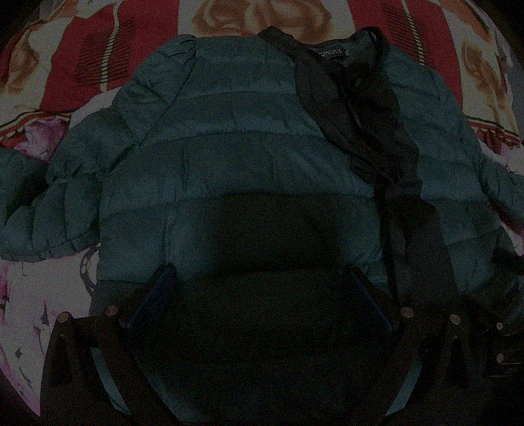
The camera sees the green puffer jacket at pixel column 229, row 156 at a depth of 0.133 m.
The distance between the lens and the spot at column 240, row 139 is 0.140 m.
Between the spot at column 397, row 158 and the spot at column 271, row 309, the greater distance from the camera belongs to the spot at column 397, row 158.
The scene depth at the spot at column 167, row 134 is 0.141 m.
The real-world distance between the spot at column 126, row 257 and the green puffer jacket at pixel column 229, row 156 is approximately 0.096 m.
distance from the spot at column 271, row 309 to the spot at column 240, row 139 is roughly 0.115 m
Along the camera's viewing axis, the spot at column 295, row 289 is 0.104 m out.
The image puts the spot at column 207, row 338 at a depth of 0.088 m.
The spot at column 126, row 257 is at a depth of 0.106 m.
